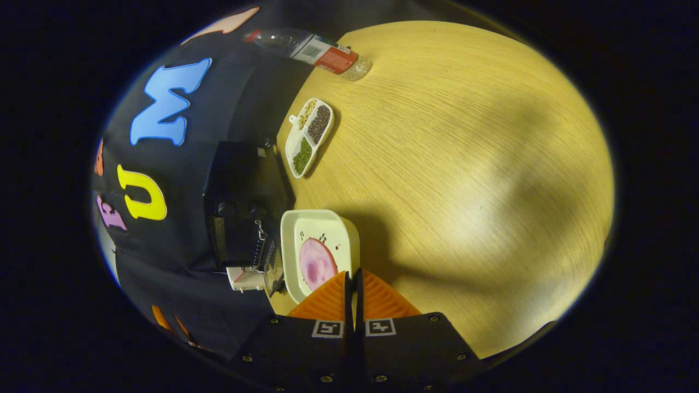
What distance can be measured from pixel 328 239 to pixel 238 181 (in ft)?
0.798

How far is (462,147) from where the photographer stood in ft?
0.373

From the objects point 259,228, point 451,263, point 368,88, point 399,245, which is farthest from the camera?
point 259,228

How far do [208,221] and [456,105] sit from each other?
0.439 m

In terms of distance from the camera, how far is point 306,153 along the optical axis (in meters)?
0.298

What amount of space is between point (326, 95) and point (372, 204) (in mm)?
271

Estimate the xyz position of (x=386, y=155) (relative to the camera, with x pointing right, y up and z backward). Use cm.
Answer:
(3.8, 5.3, -17.5)

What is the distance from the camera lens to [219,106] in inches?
12.80

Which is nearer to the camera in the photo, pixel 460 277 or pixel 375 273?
pixel 460 277

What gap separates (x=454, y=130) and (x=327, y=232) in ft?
0.543

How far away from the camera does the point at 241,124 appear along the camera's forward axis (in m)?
0.415

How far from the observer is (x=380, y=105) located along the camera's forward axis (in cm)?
18.2

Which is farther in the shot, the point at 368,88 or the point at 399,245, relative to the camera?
the point at 368,88

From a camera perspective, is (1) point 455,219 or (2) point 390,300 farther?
(1) point 455,219

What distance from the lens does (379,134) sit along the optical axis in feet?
0.602

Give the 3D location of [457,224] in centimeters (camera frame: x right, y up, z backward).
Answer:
(8.3, -2.1, -11.6)

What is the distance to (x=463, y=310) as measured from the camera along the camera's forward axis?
9.5 cm

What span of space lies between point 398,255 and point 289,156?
31.8 cm

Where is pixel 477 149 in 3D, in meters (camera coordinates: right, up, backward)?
(0.098, 0.045, -0.104)

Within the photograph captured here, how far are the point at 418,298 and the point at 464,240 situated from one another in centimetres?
7.7

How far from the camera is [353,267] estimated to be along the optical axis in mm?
132

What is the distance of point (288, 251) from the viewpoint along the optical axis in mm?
234

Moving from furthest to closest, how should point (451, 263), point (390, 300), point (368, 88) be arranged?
1. point (368, 88)
2. point (451, 263)
3. point (390, 300)
